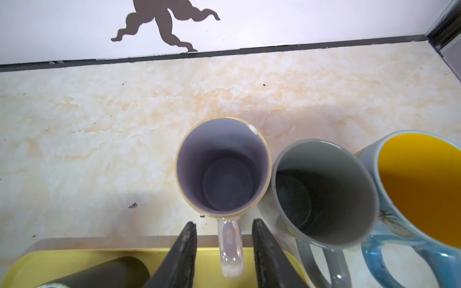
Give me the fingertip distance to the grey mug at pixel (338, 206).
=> 13.7 centimeters
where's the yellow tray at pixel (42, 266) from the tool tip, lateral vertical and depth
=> 24.2 centimeters to the left, 15.7 centimeters down, 6.1 centimeters forward
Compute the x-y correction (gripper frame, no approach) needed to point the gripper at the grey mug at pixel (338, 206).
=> 11.8 centimeters to the right, 4.5 centimeters down
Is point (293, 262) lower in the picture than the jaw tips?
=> yes
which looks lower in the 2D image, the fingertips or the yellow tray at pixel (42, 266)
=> the yellow tray at pixel (42, 266)
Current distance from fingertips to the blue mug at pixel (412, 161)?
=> 20.5 centimeters
